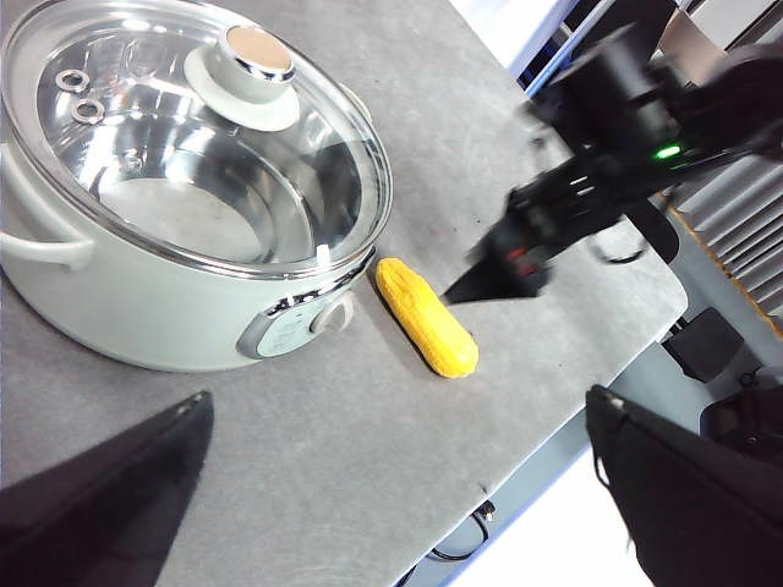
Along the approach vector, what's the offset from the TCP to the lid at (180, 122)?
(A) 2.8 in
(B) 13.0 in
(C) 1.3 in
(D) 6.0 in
(B)

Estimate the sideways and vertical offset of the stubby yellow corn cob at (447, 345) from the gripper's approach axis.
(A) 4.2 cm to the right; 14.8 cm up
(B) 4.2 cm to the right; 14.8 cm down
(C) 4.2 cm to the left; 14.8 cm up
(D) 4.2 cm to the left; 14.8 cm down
(B)

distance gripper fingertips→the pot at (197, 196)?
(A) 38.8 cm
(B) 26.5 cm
(A)

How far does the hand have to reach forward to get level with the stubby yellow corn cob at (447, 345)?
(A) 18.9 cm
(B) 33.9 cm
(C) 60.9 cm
(B)

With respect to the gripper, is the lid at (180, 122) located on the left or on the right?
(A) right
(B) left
(B)

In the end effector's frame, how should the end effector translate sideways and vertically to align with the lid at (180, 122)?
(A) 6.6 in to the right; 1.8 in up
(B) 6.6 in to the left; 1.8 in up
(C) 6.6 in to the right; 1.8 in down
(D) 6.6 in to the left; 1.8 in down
(B)

